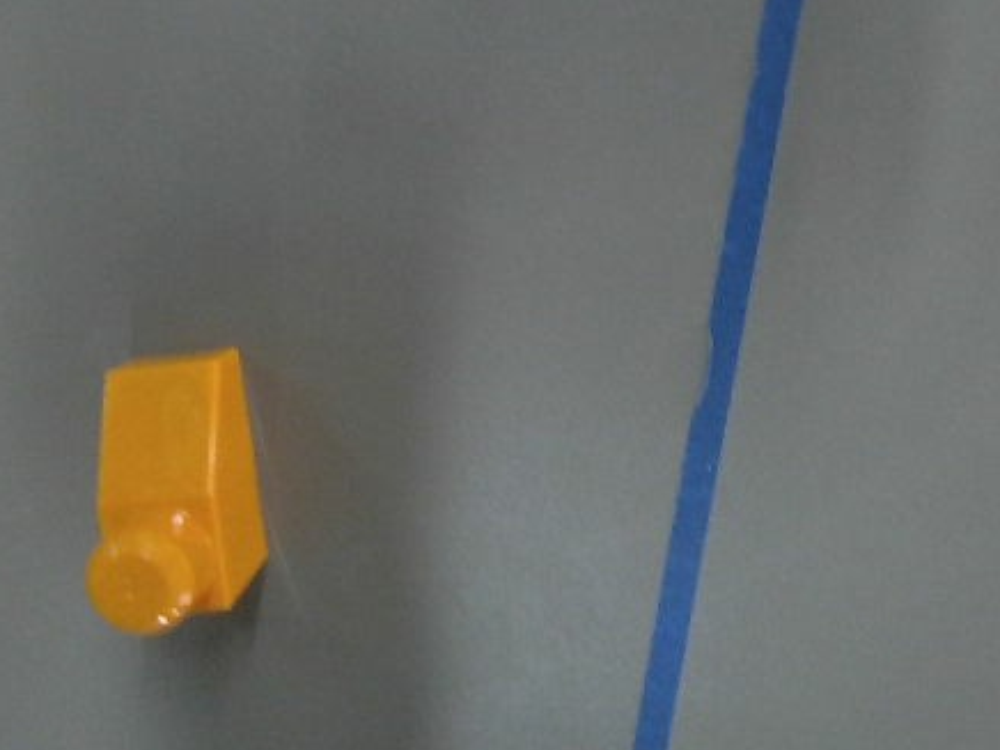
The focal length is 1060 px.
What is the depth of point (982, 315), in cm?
29.0
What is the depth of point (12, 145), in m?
0.295
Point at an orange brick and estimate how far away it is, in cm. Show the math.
Pixel: (175, 514)
Endpoints: (152, 361), (185, 620)
Size in the image = √((185 - 152)² + (620 - 361)²) = 261 px
Physical size ≈ 6.7 cm
Depth = focal length · physical size / size in the image = 1060 · 6.7 / 261 = 27.2 cm
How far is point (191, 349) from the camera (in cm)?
30.0
